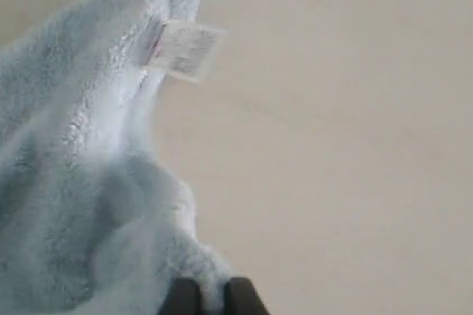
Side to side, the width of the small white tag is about 3cm.
